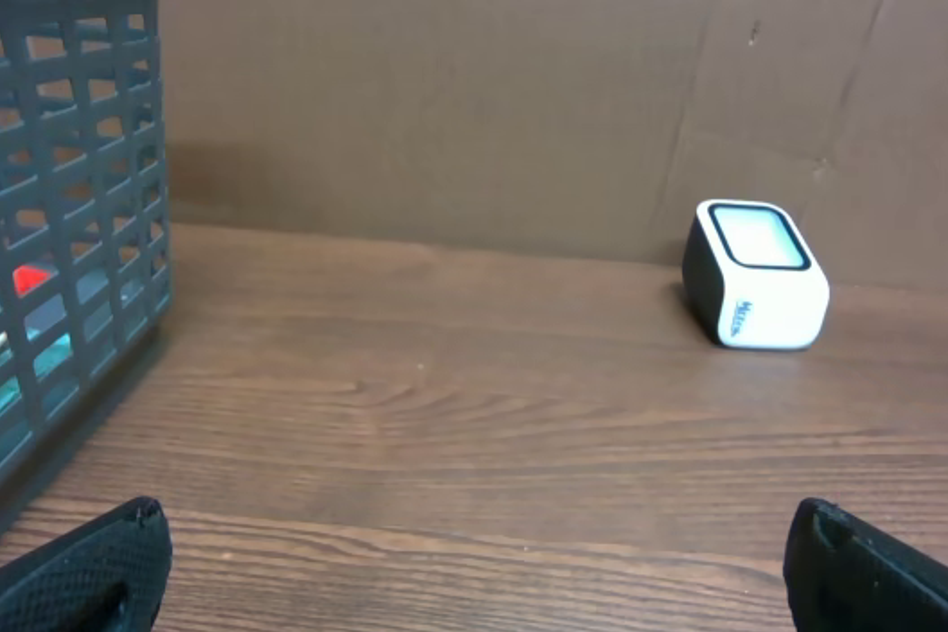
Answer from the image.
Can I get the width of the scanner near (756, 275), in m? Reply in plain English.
It's about 0.114 meters across.

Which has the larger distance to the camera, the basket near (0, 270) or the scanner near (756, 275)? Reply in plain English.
Looks like the scanner.

